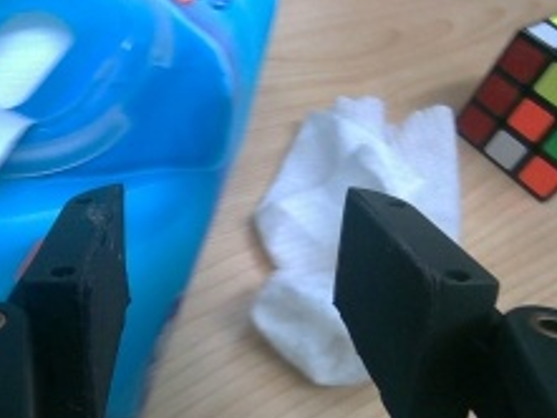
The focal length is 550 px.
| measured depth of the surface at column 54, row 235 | 8.0 centimeters |
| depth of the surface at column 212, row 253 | 20.4 centimeters |
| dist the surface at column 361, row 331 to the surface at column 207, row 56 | 10.5 centimeters |
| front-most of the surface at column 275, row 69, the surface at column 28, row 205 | the surface at column 28, row 205 |
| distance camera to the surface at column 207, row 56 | 17.0 centimeters |
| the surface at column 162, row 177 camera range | 13.6 centimeters |
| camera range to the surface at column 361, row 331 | 9.9 centimeters |
